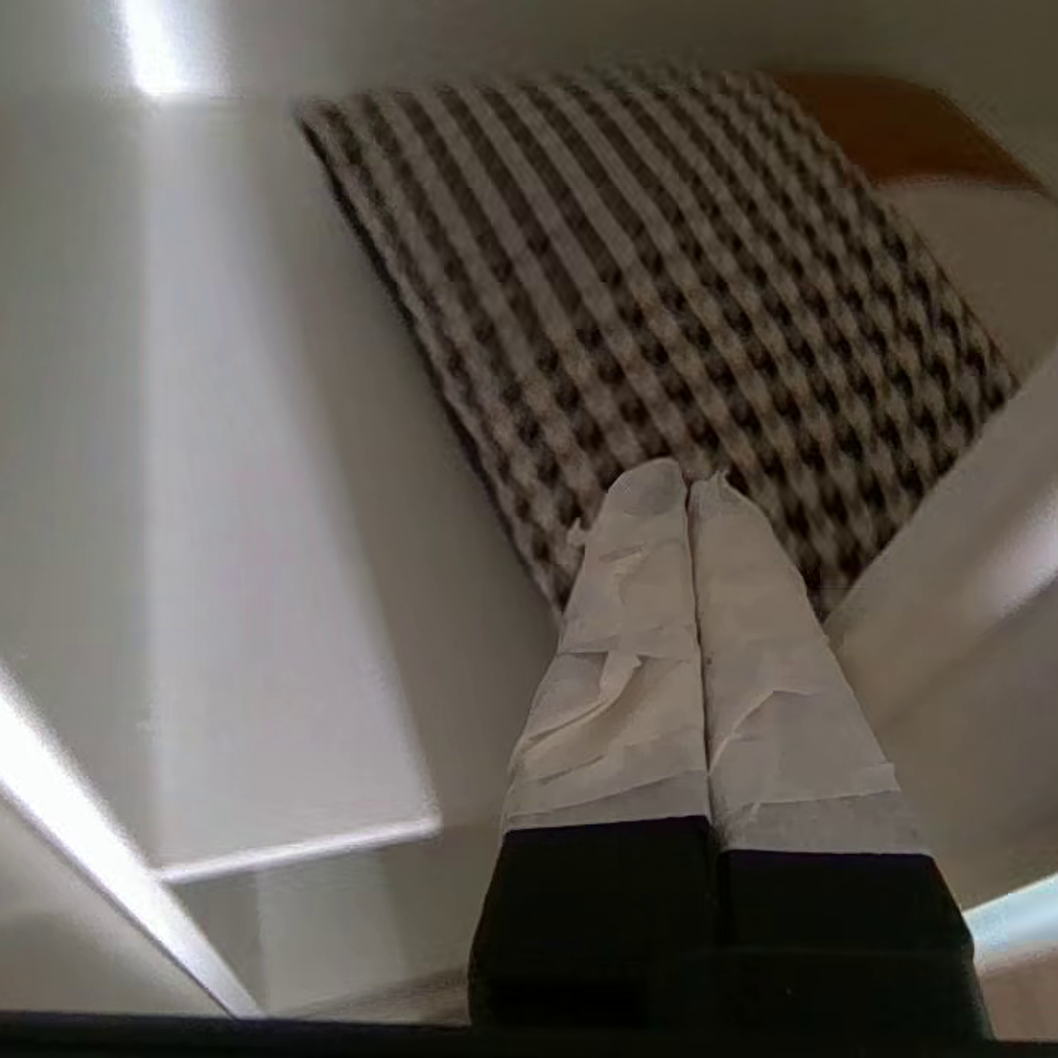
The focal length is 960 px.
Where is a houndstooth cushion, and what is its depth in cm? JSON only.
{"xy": [672, 281], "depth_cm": 46.8}
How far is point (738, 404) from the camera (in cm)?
43.2
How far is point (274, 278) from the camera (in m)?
0.566
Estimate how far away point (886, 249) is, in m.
0.505
